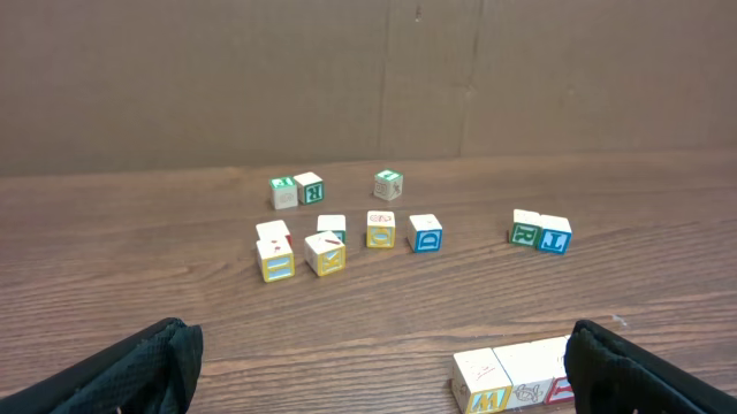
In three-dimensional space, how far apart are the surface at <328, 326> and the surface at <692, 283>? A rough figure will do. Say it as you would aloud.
fifteen inches
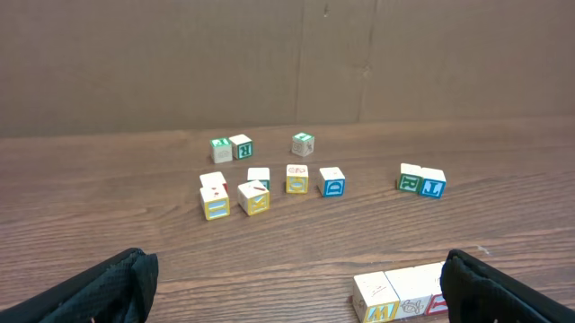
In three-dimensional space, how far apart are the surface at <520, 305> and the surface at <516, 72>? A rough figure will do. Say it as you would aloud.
thirty-three inches
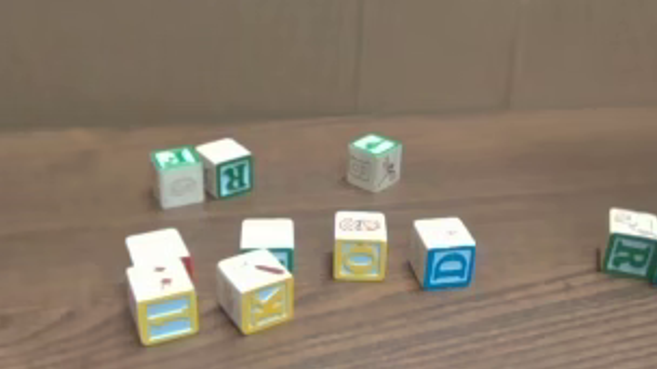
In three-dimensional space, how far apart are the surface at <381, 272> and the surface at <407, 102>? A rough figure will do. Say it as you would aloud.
eleven inches
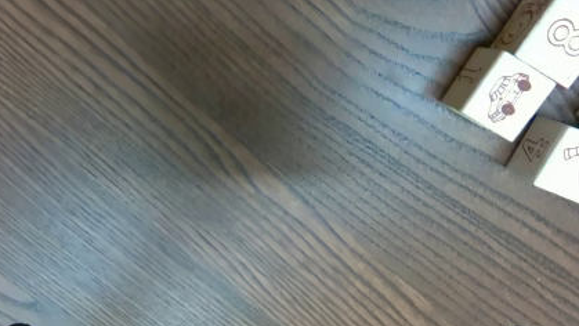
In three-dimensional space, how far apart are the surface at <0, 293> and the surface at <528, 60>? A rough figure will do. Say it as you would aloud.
twelve inches
